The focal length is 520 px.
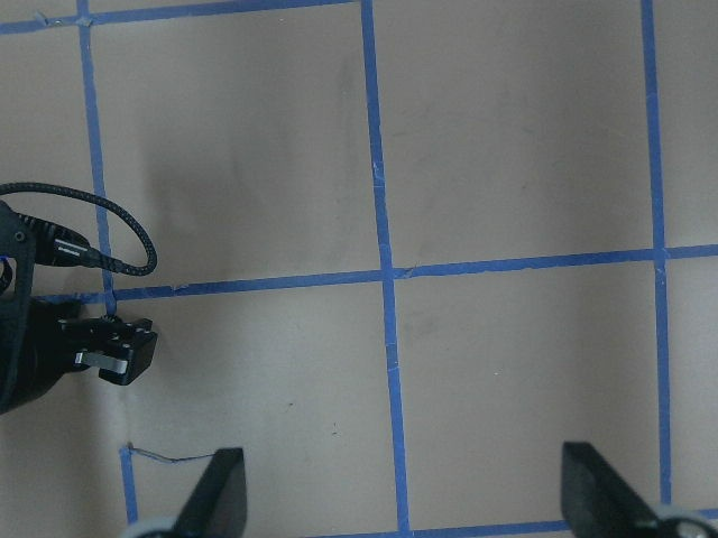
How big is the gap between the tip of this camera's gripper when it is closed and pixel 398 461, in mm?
332

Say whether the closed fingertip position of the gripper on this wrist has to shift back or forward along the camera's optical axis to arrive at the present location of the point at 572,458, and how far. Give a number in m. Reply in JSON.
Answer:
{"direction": "back", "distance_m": 0.023}

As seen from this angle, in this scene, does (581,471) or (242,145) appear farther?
(242,145)

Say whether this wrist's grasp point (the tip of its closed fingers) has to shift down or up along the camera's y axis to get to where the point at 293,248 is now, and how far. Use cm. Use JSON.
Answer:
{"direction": "up", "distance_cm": 7.6}

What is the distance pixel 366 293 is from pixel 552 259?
0.542 feet

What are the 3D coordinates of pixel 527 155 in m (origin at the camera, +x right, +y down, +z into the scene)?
(0.143, -0.098, 0.450)

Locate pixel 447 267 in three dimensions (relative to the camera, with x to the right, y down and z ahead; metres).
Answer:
(0.075, -0.002, 0.457)

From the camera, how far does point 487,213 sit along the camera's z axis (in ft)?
1.488

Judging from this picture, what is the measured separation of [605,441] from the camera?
1.532 ft

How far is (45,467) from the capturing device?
474 millimetres

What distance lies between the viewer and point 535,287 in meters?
0.458

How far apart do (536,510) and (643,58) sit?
0.408m

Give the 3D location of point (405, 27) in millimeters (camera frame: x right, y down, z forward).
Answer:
(38, -206, 443)

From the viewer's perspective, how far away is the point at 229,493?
130mm

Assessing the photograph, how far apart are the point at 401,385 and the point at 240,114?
275 mm

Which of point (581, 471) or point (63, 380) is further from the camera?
point (63, 380)

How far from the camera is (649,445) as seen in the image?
467 millimetres

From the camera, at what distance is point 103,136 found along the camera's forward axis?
45.2 cm

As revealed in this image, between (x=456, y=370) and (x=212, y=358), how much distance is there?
21.7 cm

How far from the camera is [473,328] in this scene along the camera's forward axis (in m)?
0.461

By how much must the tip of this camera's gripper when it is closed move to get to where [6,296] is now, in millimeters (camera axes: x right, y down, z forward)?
(-229, -41, 157)

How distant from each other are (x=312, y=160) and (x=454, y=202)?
0.129 metres

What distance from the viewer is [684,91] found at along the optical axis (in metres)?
0.444

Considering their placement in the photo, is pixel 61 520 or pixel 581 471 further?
pixel 61 520

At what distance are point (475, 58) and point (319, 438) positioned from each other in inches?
14.15
